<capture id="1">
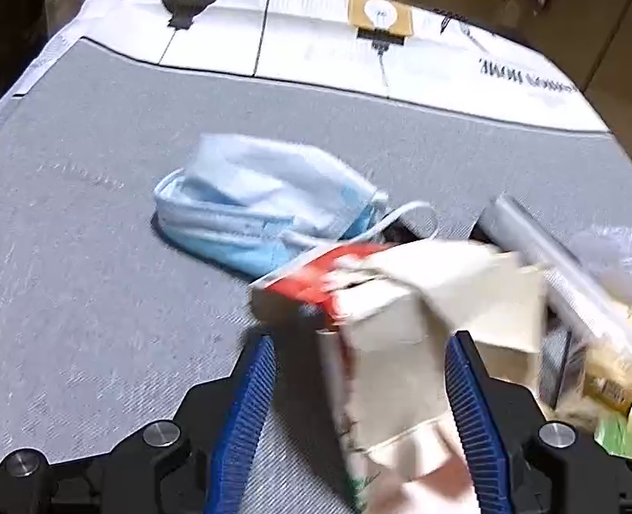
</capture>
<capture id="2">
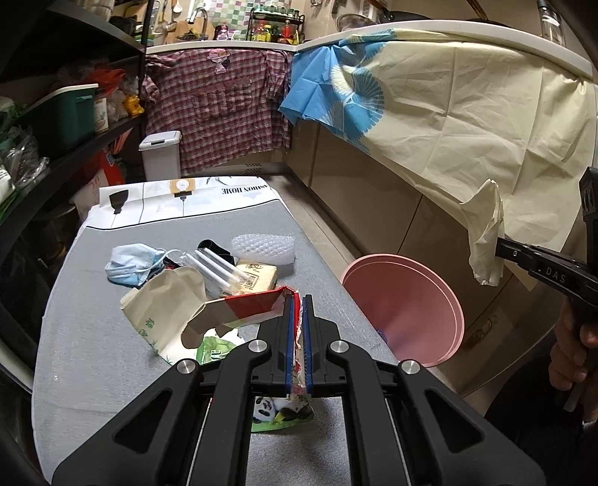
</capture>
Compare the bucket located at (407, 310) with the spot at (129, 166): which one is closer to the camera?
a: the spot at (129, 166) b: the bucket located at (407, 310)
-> b
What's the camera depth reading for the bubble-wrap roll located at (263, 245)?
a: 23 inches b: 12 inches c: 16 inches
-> b
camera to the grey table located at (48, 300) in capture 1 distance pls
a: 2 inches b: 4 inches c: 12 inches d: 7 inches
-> d
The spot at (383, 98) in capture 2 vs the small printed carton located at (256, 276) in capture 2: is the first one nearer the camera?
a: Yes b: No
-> b
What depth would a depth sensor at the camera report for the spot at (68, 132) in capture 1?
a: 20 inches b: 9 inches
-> b
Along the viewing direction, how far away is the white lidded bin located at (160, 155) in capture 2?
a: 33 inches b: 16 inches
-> a
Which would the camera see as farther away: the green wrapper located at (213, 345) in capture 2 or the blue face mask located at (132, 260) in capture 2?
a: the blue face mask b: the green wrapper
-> a
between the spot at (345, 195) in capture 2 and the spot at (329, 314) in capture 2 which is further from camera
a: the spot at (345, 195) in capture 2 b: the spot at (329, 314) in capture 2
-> a
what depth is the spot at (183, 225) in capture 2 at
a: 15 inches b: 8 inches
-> a
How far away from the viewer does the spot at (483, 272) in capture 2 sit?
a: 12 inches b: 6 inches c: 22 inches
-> b
